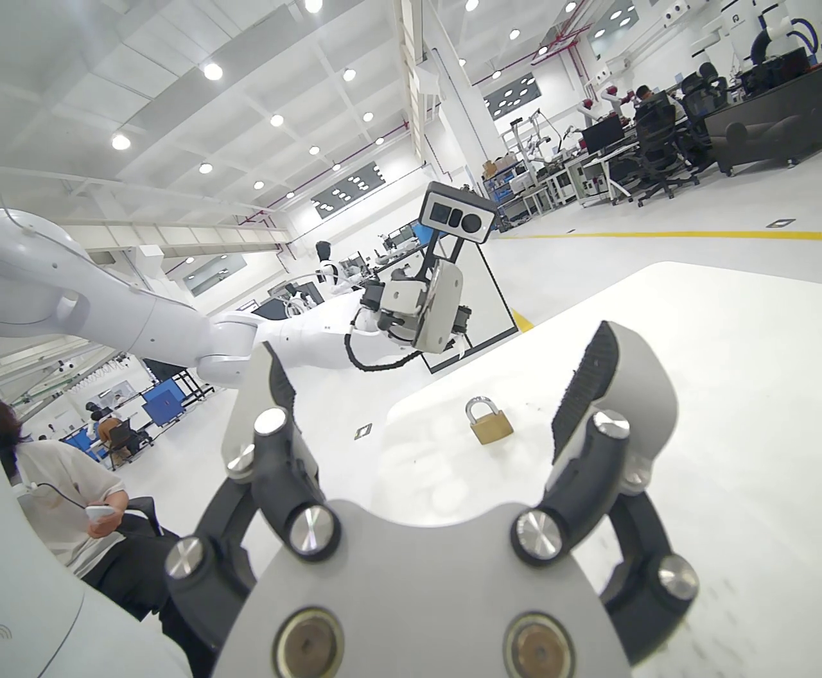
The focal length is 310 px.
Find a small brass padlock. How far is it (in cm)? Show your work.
Location: (490, 422)
Endpoints: (470, 428), (501, 410)
Size in pixels = √((501 − 470)² + (428 − 410)²) = 36 px
True size ≈ 4.4 cm
Distance = focal length × true size ÷ size in pixels = 310 × 4.4 ÷ 36 = 37.9 cm
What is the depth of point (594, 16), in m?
5.253
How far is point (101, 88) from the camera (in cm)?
249.3
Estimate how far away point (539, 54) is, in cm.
576.5
